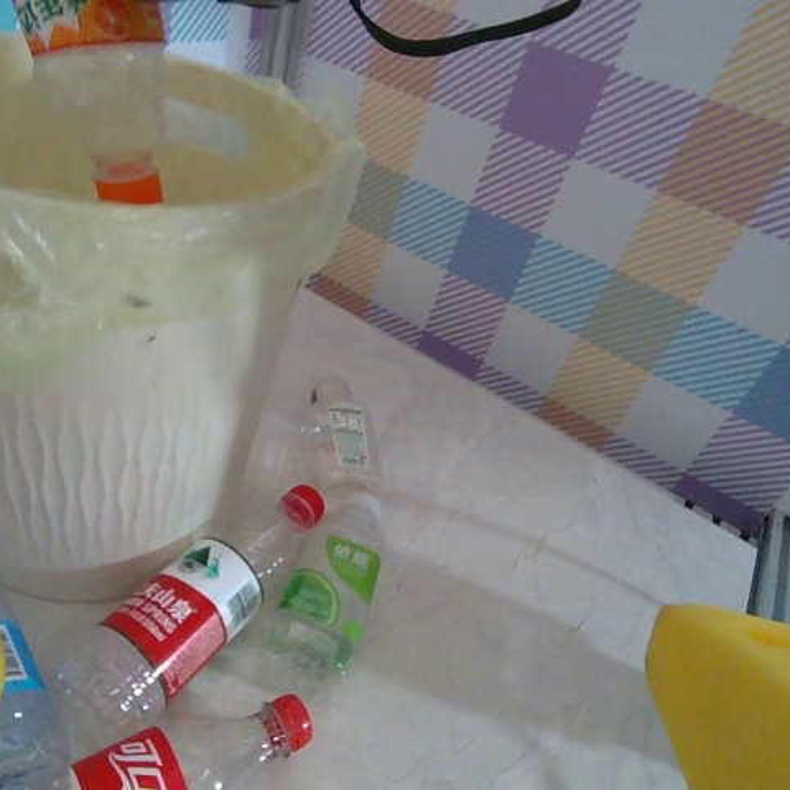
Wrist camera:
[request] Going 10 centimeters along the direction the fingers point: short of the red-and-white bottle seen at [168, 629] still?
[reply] Yep.
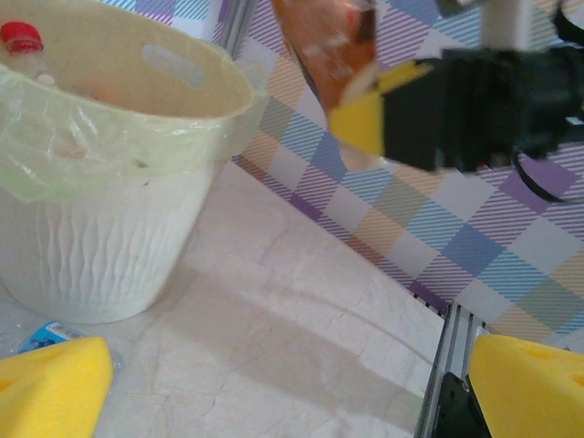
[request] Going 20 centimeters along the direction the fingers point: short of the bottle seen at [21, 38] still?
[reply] Yep.
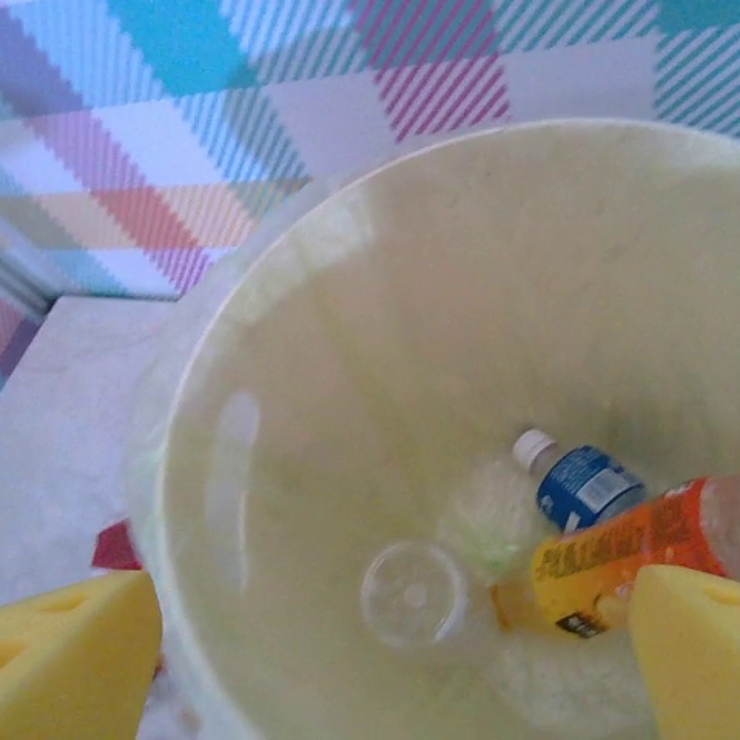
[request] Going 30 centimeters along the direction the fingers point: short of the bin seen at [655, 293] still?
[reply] Nope.
